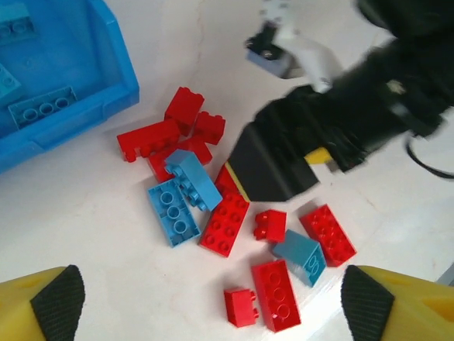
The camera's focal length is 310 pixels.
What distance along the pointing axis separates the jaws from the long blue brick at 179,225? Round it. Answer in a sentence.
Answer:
Measured along the approach axis, the fingertips are short of the long blue brick at 179,225 by 19 cm.
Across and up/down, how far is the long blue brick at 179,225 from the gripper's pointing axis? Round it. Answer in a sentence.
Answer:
Aligning the claw with the long blue brick at 179,225 in the end effector's frame takes 3 cm to the left and 12 cm down.
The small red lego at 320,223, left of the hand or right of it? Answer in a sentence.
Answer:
The small red lego at 320,223 lies to the gripper's right.
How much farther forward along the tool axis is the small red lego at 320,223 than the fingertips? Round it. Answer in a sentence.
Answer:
Looking down the gripper's axis, the fingertips are behind the small red lego at 320,223 by 21 cm.
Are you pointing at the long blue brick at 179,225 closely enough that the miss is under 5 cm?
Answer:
Nope
